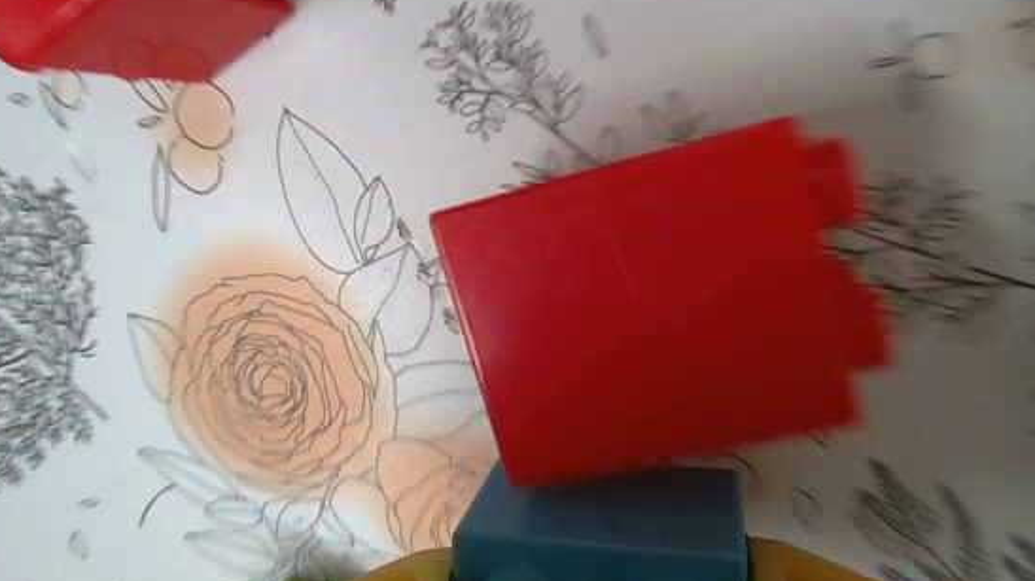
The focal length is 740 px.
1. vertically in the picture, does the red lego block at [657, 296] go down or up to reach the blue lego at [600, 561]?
down
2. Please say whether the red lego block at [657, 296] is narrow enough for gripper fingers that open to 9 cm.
Yes
